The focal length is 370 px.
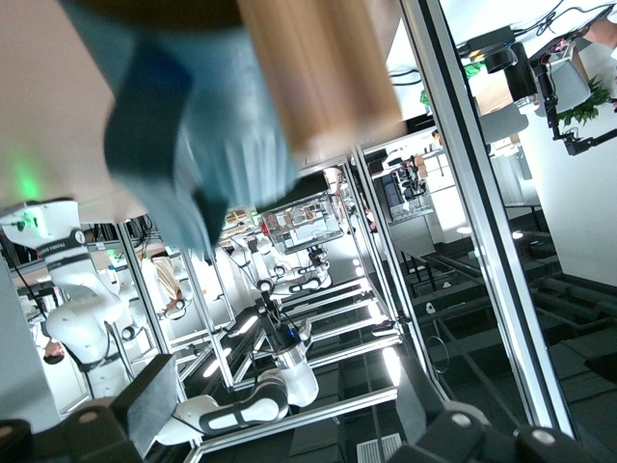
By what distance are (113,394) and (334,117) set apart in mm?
1225

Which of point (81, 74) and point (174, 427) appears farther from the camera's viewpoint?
point (174, 427)

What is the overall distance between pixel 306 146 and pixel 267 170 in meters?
0.06

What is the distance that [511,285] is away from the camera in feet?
1.63

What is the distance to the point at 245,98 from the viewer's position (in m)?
0.13

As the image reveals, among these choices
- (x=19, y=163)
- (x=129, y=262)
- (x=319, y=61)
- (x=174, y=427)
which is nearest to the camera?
(x=319, y=61)

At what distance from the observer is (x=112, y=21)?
0.17 metres

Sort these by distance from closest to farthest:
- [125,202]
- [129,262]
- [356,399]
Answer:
[125,202] < [356,399] < [129,262]

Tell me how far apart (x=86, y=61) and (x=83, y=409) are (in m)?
0.53

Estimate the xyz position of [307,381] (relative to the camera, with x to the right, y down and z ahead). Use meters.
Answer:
(-0.013, 0.421, 1.076)

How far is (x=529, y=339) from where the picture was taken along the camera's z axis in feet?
1.65

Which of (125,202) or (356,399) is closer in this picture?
(125,202)

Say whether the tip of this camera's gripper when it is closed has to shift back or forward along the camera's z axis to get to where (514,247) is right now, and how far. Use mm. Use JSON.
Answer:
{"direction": "forward", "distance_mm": 330}

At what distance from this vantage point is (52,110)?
0.58 meters

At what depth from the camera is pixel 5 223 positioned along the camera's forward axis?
3.347ft

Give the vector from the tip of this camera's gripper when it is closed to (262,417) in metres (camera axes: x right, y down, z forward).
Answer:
(-0.119, 0.419, 0.822)

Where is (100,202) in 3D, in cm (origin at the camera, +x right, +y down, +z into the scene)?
(-71.3, -11.3, 125.6)

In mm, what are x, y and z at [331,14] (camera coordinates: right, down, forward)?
(4, -51, 85)

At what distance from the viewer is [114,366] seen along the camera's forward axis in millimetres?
1073

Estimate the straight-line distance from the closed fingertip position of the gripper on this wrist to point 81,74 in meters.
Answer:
0.55

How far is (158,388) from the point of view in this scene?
5.20 inches

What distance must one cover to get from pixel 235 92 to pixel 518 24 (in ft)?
3.56

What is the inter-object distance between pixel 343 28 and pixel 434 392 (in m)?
0.11

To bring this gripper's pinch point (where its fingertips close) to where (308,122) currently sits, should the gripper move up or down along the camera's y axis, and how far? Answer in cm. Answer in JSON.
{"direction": "up", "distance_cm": 9.0}

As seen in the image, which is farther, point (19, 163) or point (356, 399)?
point (356, 399)

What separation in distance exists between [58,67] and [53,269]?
0.76m

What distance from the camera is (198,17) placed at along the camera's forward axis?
0.14 meters
